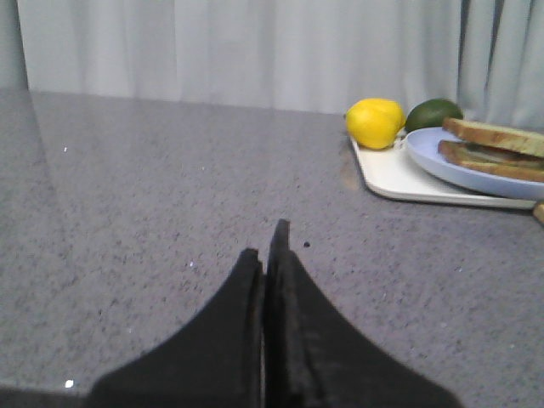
What's the camera depth reading for the surface at [184, 32]? Reply in plain English.
Answer:
The surface at [184, 32] sits 74.9 cm from the camera.
Am I right that the surface at [416, 214] is closer to the camera than the surface at [384, 273], or not?
Answer:
No
From this vantage point, how far off is the surface at [362, 218]? Reply in plain English.
Answer:
The range from the camera to the surface at [362, 218] is 42.7 cm.
